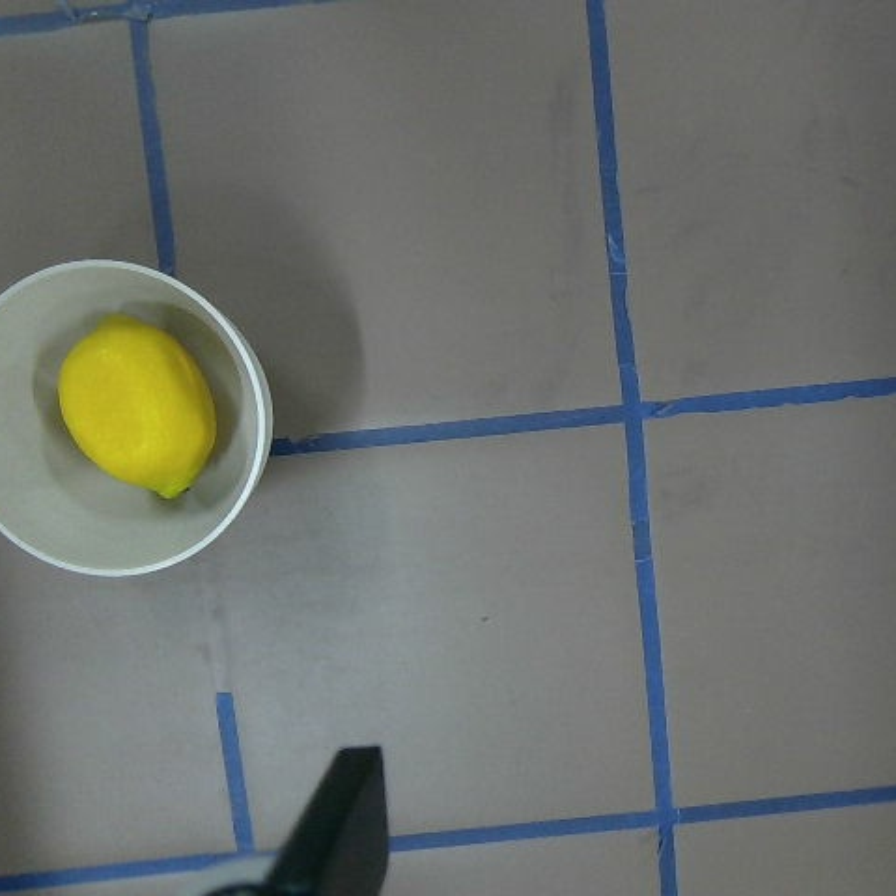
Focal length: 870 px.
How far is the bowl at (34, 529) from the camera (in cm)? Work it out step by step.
True span ≈ 15.2 cm
Opposite edges: (125, 262), (125, 575)
Span in the image = 575 - 262 = 313 px
Distance = focal length · true span / span in the image = 870 · 15.2 / 313 = 42.2 cm
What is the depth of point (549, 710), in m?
0.503
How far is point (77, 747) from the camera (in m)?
0.500
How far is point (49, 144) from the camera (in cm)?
46.7
